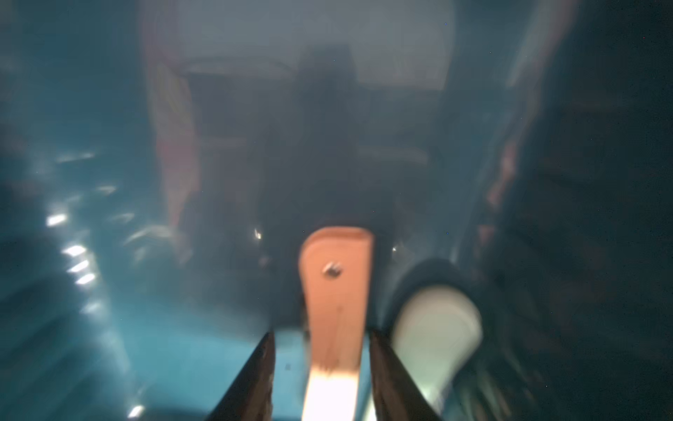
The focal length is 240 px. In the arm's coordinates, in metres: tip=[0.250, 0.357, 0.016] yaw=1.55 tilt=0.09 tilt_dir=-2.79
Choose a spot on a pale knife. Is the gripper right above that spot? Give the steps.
Pale knife: pixel (437, 320)
Spot straight below the gripper: (328, 345)
Offset right in the picture ≈ 0.038 m
Offset up in the picture ≈ 0.019 m
Picture right, in the arm's axes = (cos(yaw), sin(yaw)) = (cos(1.55), sin(1.55)) = (0.021, 1.000)
Picture up, in the arm's axes = (-sin(yaw), cos(yaw)) = (-1.000, 0.021)
Move = offset right × picture right + offset up × picture up = 0.038 × (0.021, 1.000) + 0.019 × (-1.000, 0.021) = (-0.018, 0.038) m
New position = tip + move = (0.250, 0.357) + (-0.018, 0.038) = (0.232, 0.395) m
Length of the move = √((-0.018)² + 0.038²) = 0.042 m
Lined up (within 0.02 m)? 0.042 ≥ 0.02, so no
